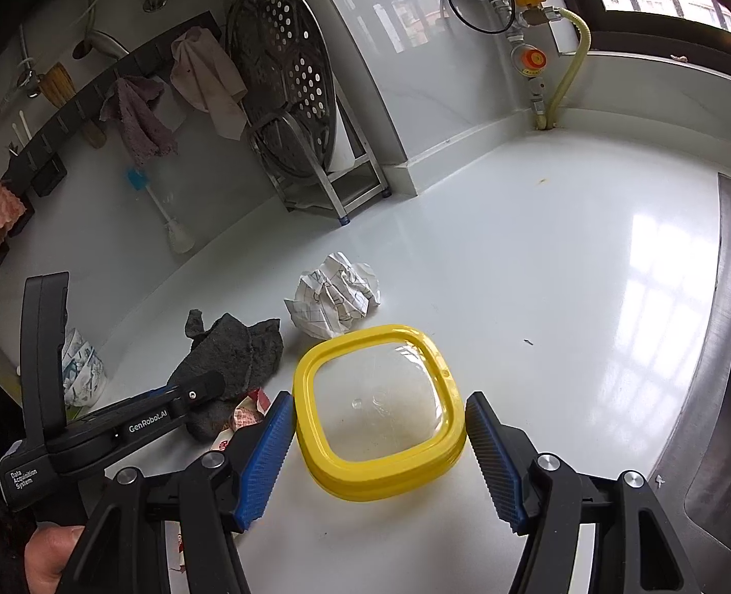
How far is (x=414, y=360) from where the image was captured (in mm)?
123

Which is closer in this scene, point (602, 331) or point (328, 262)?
point (602, 331)

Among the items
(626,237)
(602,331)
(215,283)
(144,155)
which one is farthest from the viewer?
(215,283)

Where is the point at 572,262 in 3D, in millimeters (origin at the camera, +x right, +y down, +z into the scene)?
(143, -27, 184)

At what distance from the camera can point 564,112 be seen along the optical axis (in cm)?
37.5

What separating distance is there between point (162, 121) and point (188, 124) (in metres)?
0.049

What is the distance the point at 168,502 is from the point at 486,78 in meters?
0.551

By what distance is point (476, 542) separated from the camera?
0.092m

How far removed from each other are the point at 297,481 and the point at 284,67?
39.4 cm

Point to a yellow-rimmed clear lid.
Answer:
(379, 407)

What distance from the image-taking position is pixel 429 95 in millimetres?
336

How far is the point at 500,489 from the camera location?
0.069 metres

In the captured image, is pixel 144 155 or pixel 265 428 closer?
pixel 265 428

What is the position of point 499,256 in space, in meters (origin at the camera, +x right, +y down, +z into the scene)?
(0.100, -0.032, 0.220)

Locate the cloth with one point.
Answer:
(236,350)

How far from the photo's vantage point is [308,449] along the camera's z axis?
0.327 feet

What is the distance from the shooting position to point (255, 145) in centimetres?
46.9

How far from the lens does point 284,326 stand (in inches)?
10.50

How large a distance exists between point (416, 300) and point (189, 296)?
404 mm
